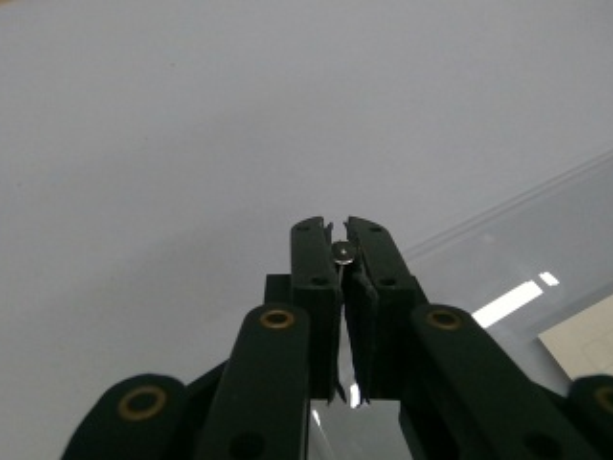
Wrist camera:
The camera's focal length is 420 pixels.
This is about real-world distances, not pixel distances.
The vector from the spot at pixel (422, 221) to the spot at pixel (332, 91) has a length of 80 mm.
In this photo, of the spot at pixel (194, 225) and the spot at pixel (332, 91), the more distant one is the spot at pixel (332, 91).
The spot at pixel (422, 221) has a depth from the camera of 172 mm.
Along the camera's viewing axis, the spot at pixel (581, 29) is 237 mm out.
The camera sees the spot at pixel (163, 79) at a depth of 201 mm.
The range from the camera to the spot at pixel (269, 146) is 186 mm.
